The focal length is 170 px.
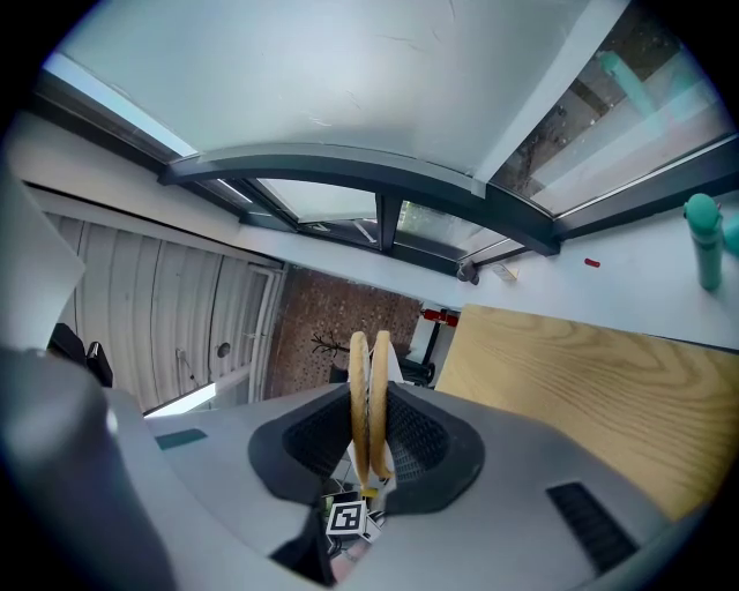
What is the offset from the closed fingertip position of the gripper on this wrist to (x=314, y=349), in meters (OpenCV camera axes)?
(-0.879, 0.735, 2.457)

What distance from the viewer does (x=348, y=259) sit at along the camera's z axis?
1471 millimetres

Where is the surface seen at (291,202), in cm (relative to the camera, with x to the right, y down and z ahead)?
(-60.2, -71.3, 114.5)

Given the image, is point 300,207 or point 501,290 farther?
point 300,207

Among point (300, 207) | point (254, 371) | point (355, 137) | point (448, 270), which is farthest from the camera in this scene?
point (254, 371)

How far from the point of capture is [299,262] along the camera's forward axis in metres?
1.50

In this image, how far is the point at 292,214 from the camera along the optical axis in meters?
1.31

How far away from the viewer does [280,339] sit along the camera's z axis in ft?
8.82

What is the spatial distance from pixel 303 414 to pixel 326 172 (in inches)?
25.40

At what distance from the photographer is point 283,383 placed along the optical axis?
268.9cm

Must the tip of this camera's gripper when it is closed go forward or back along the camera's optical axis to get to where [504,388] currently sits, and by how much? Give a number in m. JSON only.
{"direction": "forward", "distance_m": 0.127}

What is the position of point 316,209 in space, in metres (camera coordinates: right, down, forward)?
(-0.428, -0.685, 1.237)

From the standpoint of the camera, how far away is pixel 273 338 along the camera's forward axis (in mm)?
2693

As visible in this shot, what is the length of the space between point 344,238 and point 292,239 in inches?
20.39

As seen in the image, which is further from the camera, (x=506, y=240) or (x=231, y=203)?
(x=231, y=203)

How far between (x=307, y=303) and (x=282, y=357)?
1050 mm

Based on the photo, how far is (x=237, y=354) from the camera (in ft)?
7.70

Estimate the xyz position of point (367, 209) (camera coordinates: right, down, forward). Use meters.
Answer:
(-0.032, -0.633, 1.171)

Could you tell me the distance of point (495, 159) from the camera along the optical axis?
1.170ft

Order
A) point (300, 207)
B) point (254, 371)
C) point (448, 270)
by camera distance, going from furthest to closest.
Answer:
point (254, 371), point (448, 270), point (300, 207)

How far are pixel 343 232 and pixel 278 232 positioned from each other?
0.67m

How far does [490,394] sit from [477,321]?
17.8 centimetres

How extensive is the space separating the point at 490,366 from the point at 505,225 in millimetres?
472

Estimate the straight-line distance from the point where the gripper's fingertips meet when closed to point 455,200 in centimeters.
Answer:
57.4

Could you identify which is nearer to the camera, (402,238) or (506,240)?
(506,240)

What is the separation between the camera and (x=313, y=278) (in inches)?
104.62

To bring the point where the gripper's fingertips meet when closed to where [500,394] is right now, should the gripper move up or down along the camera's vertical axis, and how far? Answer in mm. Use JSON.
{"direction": "down", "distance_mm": 110}
